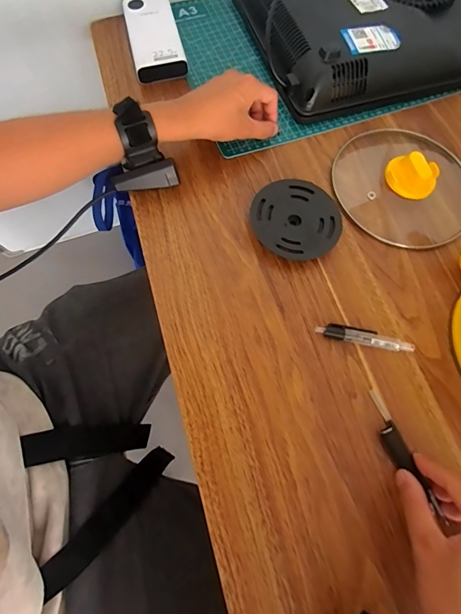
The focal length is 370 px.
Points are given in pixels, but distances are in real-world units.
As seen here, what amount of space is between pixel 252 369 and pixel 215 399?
0.141 ft

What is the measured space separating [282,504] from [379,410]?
11.6 cm

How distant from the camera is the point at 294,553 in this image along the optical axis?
32.6 centimetres

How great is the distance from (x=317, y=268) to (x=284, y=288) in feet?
0.14

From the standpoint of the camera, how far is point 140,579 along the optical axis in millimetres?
435

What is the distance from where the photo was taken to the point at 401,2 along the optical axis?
44.6 cm

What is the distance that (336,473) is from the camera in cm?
34.4

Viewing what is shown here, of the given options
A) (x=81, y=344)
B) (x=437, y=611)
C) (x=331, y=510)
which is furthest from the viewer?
(x=81, y=344)

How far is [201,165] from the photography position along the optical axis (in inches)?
16.38

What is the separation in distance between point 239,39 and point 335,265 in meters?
0.36

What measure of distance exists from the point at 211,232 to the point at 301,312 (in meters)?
0.13

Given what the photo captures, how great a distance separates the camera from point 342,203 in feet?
1.35

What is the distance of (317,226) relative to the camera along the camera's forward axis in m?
0.39

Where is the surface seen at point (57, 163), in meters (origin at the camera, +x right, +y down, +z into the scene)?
(-0.165, -0.138, 0.331)

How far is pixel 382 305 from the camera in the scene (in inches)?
15.25

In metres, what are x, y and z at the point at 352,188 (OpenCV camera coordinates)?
(0.138, -0.138, 0.414)

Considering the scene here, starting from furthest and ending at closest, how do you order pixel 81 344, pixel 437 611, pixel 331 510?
pixel 81 344 → pixel 331 510 → pixel 437 611

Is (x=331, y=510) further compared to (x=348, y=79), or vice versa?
(x=348, y=79)

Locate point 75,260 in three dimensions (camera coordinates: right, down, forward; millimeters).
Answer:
(-498, -155, 1166)

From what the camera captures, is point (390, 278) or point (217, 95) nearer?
point (217, 95)

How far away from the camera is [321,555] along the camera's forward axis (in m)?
0.33

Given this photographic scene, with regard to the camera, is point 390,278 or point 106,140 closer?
point 106,140

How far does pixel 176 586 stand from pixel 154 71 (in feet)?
1.98
